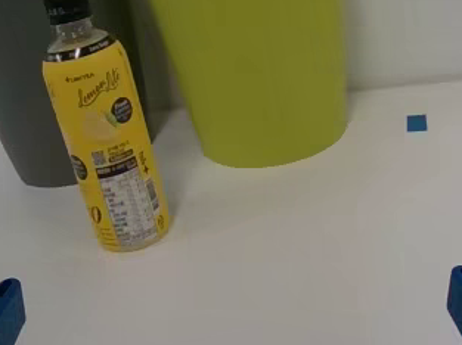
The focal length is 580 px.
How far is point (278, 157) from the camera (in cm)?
55.5
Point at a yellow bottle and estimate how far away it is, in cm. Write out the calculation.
Location: (92, 89)
Endpoints: (61, 130), (140, 106)
Span in pixels = √((140 - 61)² + (130 - 106)²) = 83 px
Real span ≈ 6.1 cm
Depth = focal length × real span / span in pixels = 580 × 6.1 / 83 = 42.6 cm
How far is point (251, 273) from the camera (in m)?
0.414
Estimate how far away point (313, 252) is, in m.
0.422
